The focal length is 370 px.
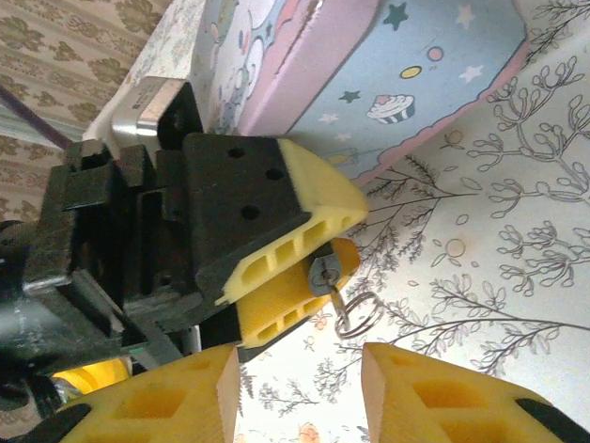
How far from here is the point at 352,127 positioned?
0.135 m

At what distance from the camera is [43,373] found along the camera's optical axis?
4.82 inches

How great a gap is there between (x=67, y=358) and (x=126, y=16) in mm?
602

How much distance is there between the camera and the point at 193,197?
0.113 m

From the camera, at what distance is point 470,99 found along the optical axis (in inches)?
4.95

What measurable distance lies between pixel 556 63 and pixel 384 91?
0.300ft

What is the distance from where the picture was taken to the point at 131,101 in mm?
165

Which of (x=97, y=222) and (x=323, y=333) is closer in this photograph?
(x=97, y=222)

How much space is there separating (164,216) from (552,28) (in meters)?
0.176

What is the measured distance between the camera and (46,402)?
0.123 meters

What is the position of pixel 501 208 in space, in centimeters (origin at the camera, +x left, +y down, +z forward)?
(-9.1, -0.6, 16.0)

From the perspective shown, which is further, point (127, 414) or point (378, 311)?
point (378, 311)

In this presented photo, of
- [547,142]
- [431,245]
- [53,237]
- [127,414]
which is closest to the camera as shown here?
[127,414]

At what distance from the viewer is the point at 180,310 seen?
105mm

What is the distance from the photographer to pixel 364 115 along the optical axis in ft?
0.422

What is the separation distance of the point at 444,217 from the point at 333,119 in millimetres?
84

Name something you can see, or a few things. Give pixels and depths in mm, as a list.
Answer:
- small grey key (323, 276): 140 mm
- pale blue bunny tin (435, 83): 117 mm

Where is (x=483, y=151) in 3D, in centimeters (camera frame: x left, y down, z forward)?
(-8.8, -3.2, 17.0)
